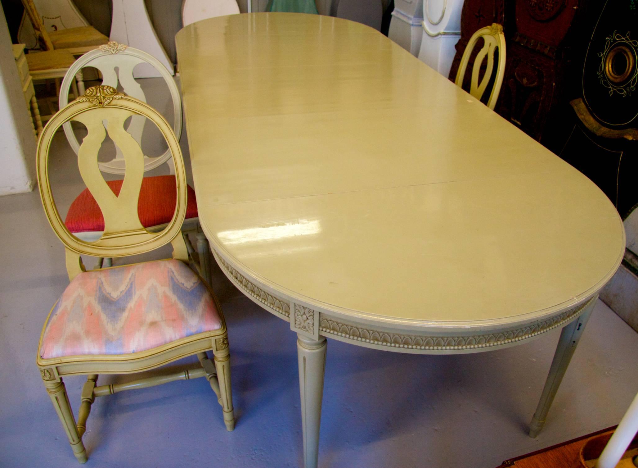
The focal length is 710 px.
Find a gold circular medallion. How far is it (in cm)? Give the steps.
Pixel: (619, 64)
Opposite edges: (615, 82), (622, 45)
Apparent span = sqrt((622 - 615)**2 + (82 - 45)**2) = 38 px
Real span ~ 15.0 cm
Distance from the camera = focal length * real span / apparent span = 710 * 15.0 / 38 = 280.3 cm
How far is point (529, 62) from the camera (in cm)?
335.3
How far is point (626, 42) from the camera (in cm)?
274.8
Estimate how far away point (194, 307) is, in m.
2.153
